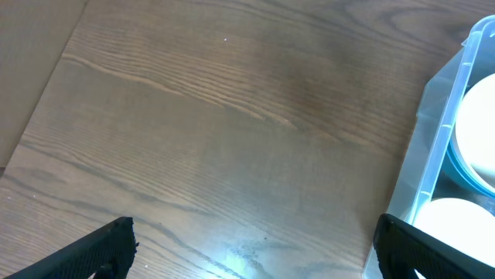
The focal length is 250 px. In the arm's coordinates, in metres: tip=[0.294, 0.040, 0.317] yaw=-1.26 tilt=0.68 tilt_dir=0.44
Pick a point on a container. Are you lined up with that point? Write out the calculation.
Container: at (468, 70)
Going straight down, the gripper lands at: (267, 203)
Offset right in the image ≈ 0.228 m
Offset up in the image ≈ 0.151 m
Image right, in the arm's axes = (cos(yaw), sin(yaw)) = (cos(-1.26), sin(-1.26)) = (0.306, -0.952)
Image up, in the arm's axes = (-sin(yaw), cos(yaw)) = (0.952, 0.306)
Move = offset right * image right + offset up * image up = 0.228 * (0.306, -0.952) + 0.151 * (0.952, 0.306) = (0.214, -0.171) m
Goal = tip + move = (0.294, 0.040) + (0.214, -0.171) = (0.508, -0.131) m
Length of the move = sqrt(0.214^2 + (-0.171)^2) = 0.274 m
Lined up (within 0.02 m)? 0.274 >= 0.02, so no
